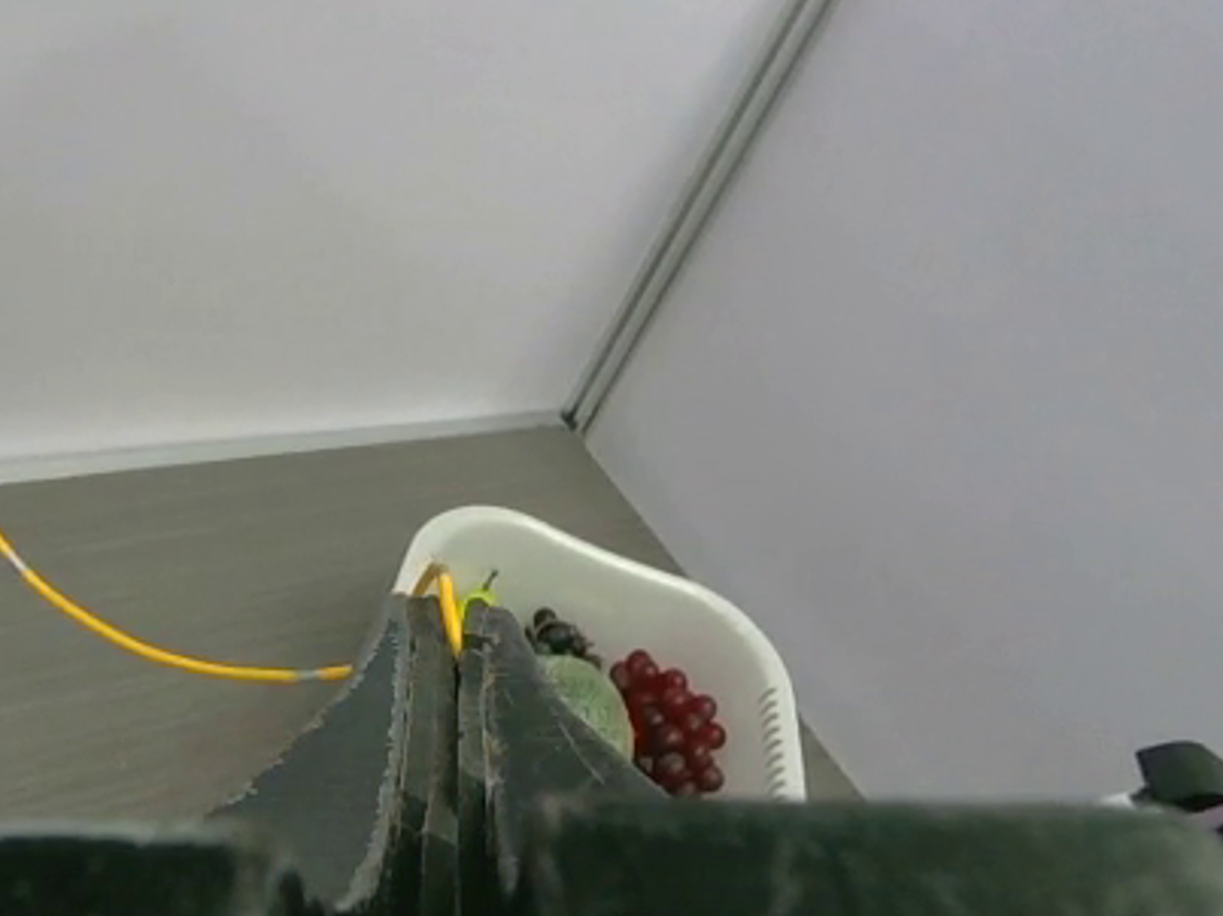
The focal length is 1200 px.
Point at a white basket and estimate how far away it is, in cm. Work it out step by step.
Pixel: (635, 608)
Edge pixels: (438, 517), (799, 742)
Size in the image = √((799 - 438)² + (742 - 517)²) = 425 px
Actual size ≈ 29.0 cm
Depth = focal length × actual size / size in the image = 1200 × 29.0 / 425 = 81.9 cm
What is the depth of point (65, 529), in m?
0.895
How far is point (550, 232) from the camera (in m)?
1.079
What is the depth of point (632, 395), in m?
1.248
